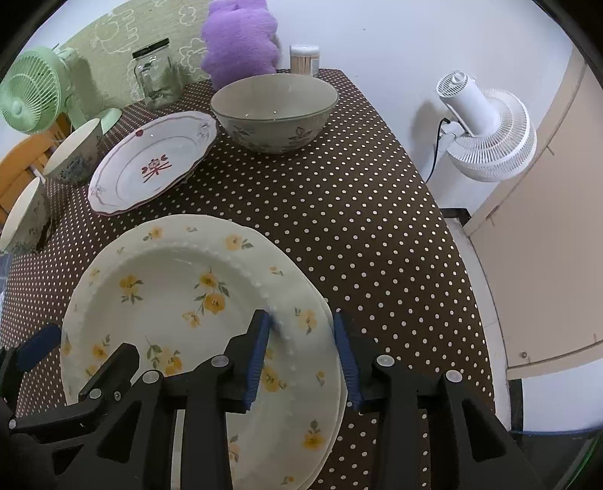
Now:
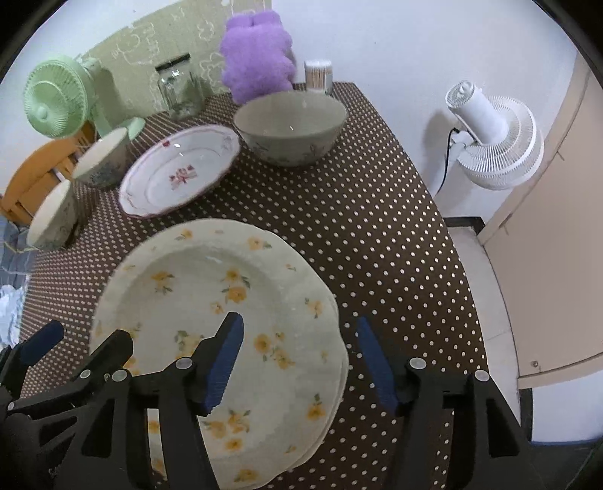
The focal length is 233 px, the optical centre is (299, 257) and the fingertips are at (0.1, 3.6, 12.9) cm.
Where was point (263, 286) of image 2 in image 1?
[244, 293]
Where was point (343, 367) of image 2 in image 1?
[342, 387]
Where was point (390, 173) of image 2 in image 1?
[383, 162]
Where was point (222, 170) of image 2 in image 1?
[197, 159]
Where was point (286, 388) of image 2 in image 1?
[277, 413]
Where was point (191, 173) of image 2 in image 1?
[164, 163]
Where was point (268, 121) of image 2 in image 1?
[249, 104]
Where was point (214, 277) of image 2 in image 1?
[187, 282]
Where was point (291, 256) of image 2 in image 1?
[276, 257]
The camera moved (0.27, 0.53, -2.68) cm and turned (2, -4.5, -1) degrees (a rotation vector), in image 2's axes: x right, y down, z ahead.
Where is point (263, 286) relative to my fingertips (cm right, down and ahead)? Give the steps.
Match in image 1: (244, 293)
Lens distortion: small
Corrected for the turn = (244, 293) rotated by (-2, 4.5, 1) degrees = (262, 300)
Disparity in y = 300 - 286 = 14 px
Pixels from centre = 300 - 257 = 43 px
Depth = (focal length · move down - pixels from centre · move ahead) / disparity = (233 · 0.53 - 43 · (-2.68)) / 14 = (123.49 - (-115.24)) / 14 = 238.73 / 14 = 17.1 cm
Right of the camera = (x - centre x) · depth / focal length = (263 - 299) · 17.1 / 233 = -2.6 cm
Down from the camera = (y - centre y) · depth / focal length = (286 - 257) · 17.1 / 233 = 2.1 cm
From the fingertips = (right, down, depth) - fingertips = (-2.6, 2.1, 17.1) - (0.1, 3.6, 12.9) = (-2.7, -1.5, 4.2) cm
Between the fingers? no
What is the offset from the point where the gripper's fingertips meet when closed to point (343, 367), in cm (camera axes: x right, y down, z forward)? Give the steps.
Match in image 1: (342, 387)
Lens distortion: too large to triangulate
Depth ≈ 12.8 cm
Right of the camera ≈ 2.7 cm
Down from the camera ≈ 6.6 cm
From the fingertips = (right, down, depth) - fingertips = (2.7, 6.6, 12.8) - (0.1, 3.6, 12.9) = (2.6, 3.0, -0.1) cm
Between the fingers? no
